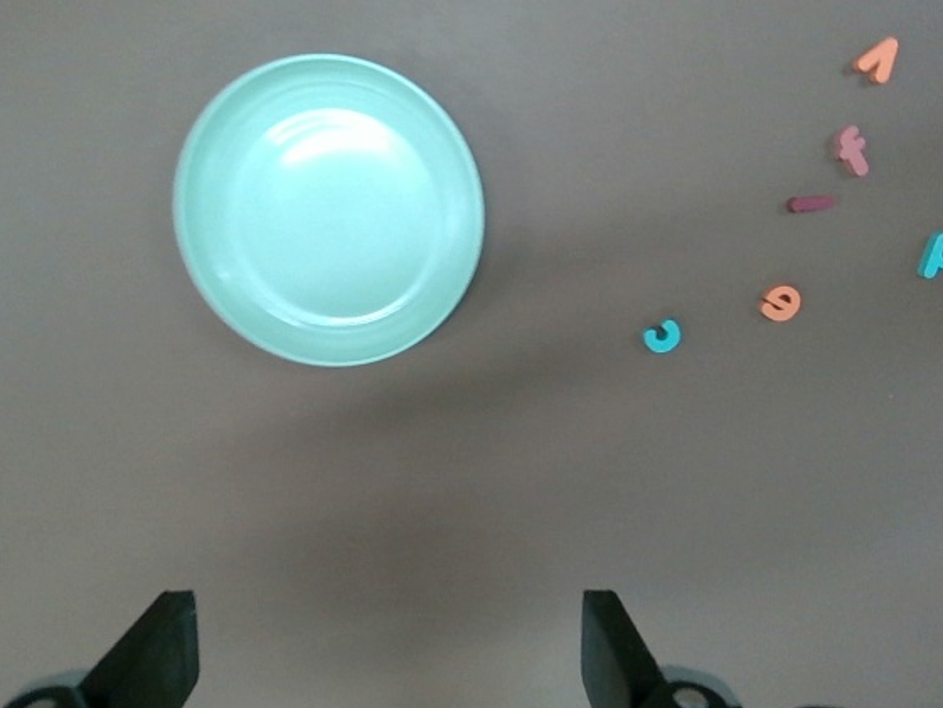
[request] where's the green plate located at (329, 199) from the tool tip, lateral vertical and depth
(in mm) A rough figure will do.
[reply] Left: 59 mm / up: 143 mm / forward: 281 mm
